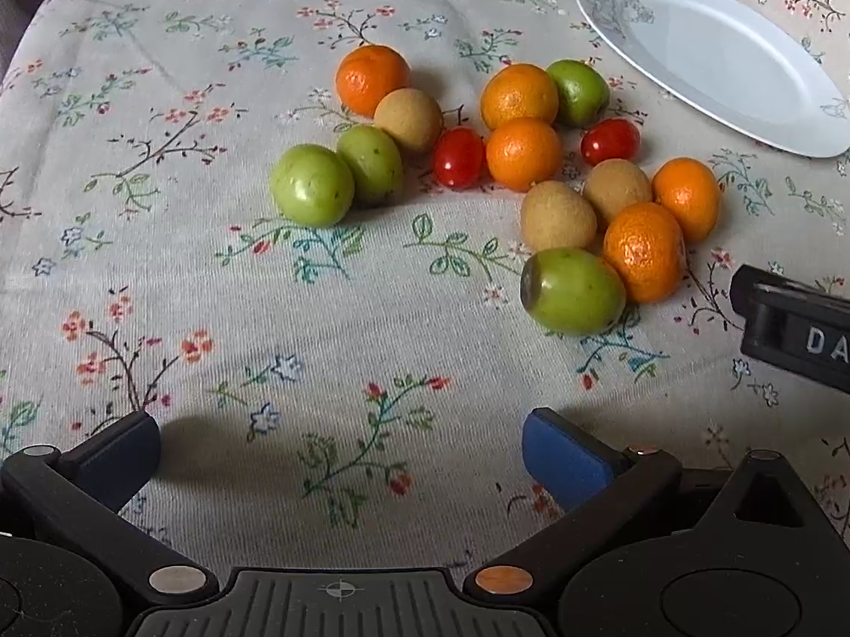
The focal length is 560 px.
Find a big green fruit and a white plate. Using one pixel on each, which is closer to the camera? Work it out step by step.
Big green fruit: at (368, 150), depth ~ 19.5 cm
White plate: at (704, 45), depth ~ 28.3 cm
Compare the depths: 19.5 < 28.3
Closer to the camera: big green fruit
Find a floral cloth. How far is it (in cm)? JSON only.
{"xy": [342, 386], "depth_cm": 16.5}
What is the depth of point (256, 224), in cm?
19.9
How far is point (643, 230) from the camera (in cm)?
16.5
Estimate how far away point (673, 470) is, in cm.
8.4
